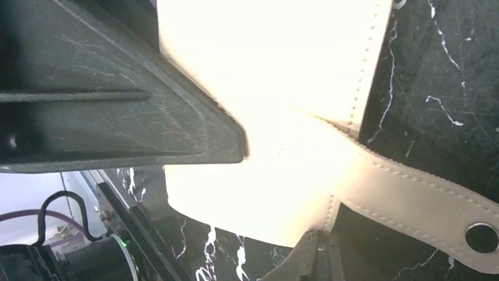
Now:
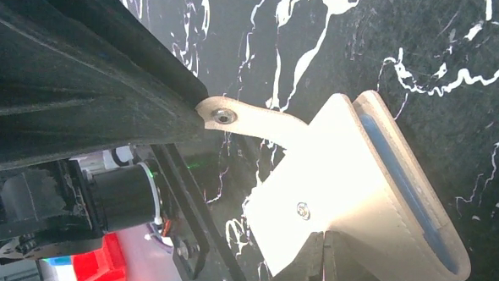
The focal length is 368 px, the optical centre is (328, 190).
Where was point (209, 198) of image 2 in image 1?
[177, 253]
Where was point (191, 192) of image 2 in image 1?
[163, 252]
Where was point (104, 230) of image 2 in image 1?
out of view
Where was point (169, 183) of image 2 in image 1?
[142, 248]
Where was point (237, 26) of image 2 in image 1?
hidden
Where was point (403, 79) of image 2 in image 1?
hidden
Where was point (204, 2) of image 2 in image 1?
hidden
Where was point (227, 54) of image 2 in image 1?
hidden
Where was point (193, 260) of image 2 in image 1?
out of view
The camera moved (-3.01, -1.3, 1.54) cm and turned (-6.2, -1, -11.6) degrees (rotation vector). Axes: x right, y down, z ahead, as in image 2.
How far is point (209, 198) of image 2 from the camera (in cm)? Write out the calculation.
Same point in image 1: (177, 253)
Lens distortion: small
Without the rotation = (177, 253) rotated by (6.2, 1, 11.6) degrees = (180, 182)
Disparity in x = 180 - 209 = -29 px
Pixels from centre = 180 - 328 = -148 px
Depth = (focal length · move right - pixels from centre · move ahead) / disparity = (368 · (-3.01) - (-148) · 1.54) / (-29) = (-1107.68 - (-227.92)) / (-29) = -879.76 / (-29) = 30.3 cm
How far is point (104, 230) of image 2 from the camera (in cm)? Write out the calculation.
Same point in image 1: out of view, so can't triangulate
Depth ≈ 33.8 cm
